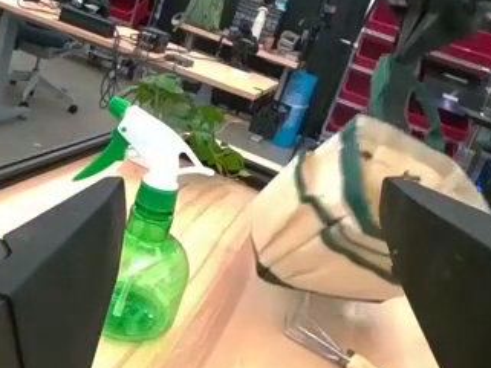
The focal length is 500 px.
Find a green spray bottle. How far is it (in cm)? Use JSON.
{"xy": [152, 280], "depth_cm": 36.8}
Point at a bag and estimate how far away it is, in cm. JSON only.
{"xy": [202, 12], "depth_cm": 398.6}
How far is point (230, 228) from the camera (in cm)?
61.8
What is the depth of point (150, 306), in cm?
37.1
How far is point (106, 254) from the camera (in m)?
0.092
